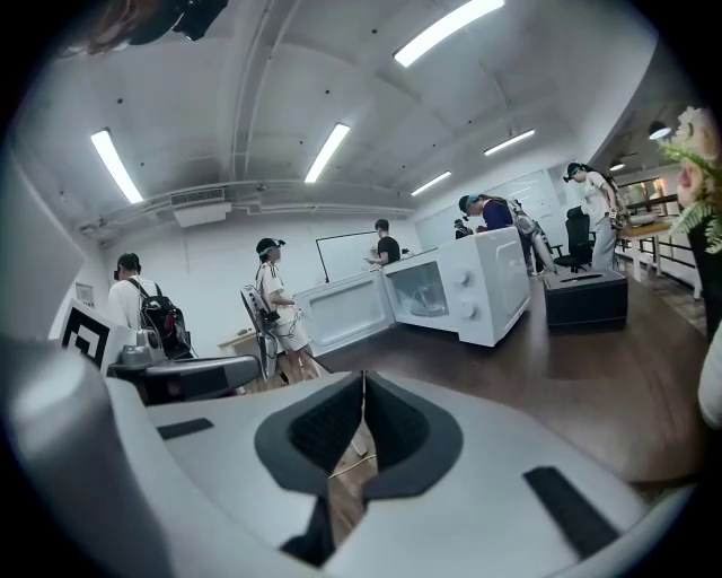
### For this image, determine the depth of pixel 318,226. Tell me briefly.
Roughly 400 cm from the viewpoint.

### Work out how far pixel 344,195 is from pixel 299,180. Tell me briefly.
About 161 cm apart.

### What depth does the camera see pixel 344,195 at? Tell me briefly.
Around 422 cm.

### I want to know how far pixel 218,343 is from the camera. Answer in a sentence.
It's roughly 260 cm from the lens.

